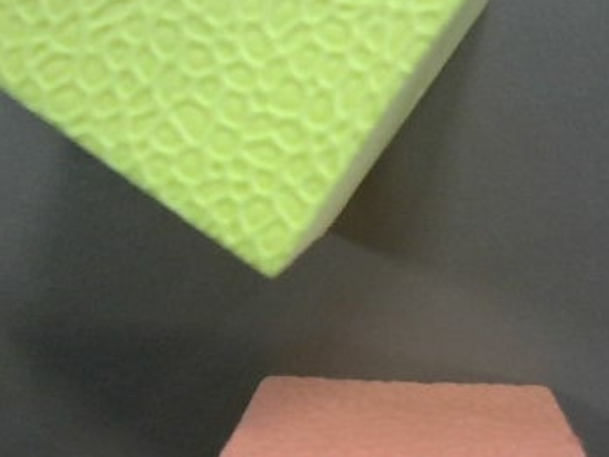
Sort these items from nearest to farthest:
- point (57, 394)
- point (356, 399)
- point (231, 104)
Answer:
1. point (231, 104)
2. point (356, 399)
3. point (57, 394)

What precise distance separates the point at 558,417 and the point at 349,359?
44 mm

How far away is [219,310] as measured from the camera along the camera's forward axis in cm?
17.3

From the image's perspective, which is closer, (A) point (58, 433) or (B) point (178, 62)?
(B) point (178, 62)

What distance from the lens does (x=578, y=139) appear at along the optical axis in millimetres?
160

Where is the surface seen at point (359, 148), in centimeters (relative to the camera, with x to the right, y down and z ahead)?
(0.7, -1.1, 10.8)

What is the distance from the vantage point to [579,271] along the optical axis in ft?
0.532

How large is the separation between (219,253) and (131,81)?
67 millimetres

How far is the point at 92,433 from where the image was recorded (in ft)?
0.588

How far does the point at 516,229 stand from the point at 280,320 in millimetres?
52

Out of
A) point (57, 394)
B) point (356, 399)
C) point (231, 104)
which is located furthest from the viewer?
point (57, 394)

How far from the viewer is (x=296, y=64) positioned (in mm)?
106

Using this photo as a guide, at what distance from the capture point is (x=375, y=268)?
0.549ft

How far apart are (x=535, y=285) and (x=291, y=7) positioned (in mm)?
86

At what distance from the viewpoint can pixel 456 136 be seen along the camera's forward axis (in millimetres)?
163

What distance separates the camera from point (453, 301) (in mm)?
166

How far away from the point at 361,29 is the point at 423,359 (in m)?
0.084

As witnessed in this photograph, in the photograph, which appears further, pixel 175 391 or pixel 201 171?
pixel 175 391

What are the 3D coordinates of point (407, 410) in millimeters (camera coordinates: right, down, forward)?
(19, 34, 153)

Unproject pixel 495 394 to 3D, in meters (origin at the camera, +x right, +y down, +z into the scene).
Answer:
(0.038, 0.033, 0.162)

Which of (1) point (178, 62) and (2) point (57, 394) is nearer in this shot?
(1) point (178, 62)

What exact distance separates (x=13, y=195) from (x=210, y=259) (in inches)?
1.68

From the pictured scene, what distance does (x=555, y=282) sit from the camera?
0.163 m
